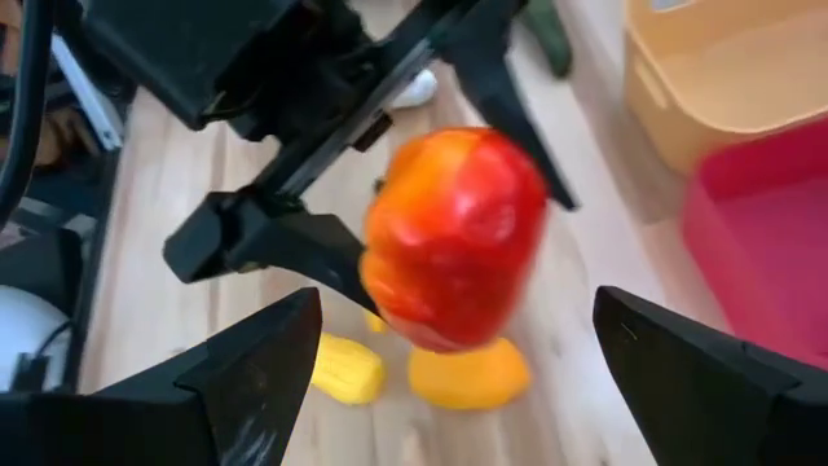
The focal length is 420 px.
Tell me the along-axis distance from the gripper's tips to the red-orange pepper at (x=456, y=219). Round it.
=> 2 centimeters more.
